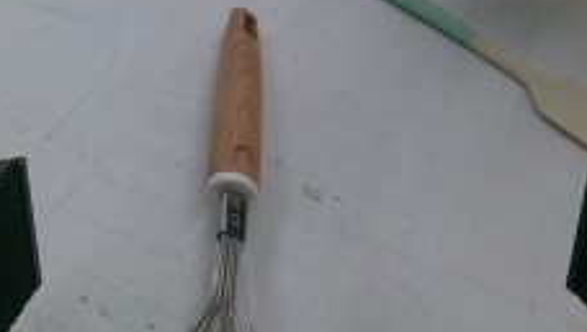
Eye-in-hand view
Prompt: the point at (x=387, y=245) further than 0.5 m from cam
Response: no

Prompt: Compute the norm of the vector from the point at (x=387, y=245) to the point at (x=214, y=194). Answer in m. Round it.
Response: 0.07 m

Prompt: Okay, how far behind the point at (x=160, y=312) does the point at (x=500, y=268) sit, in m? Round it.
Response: 0.03 m

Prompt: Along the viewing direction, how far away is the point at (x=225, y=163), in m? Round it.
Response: 0.20 m

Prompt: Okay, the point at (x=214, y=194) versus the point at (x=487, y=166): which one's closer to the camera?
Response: the point at (x=214, y=194)

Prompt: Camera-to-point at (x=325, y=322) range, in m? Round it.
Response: 0.19 m

